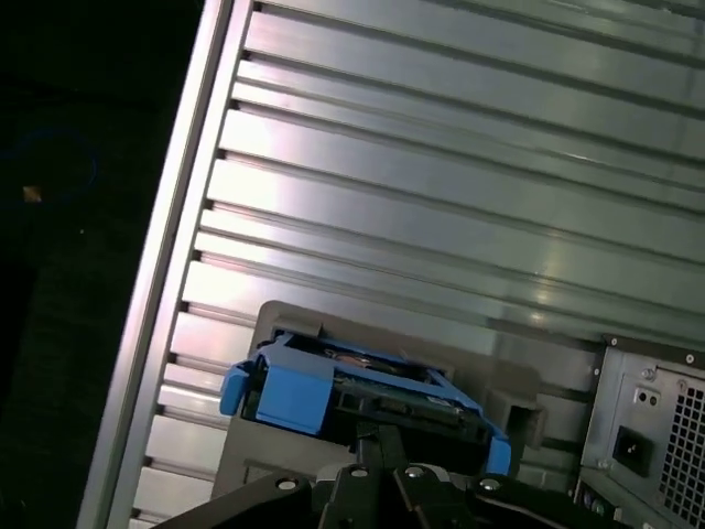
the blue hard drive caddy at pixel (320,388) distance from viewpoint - 172 millimeters.
